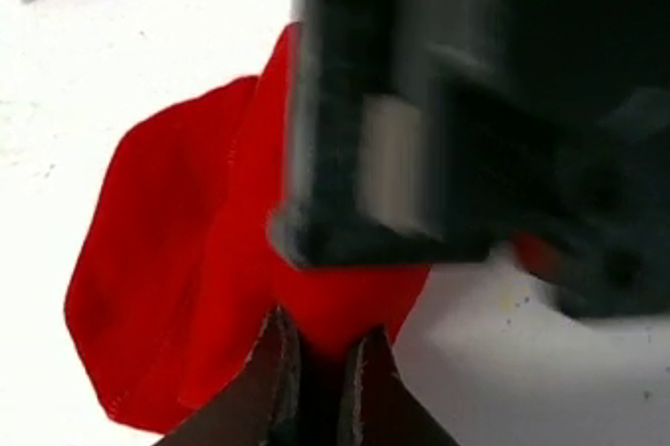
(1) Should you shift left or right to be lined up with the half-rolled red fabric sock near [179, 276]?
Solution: left
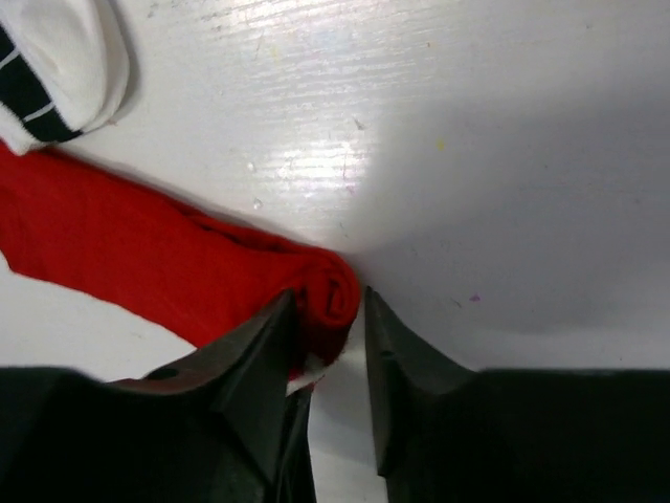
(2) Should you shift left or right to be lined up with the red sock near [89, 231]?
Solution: left
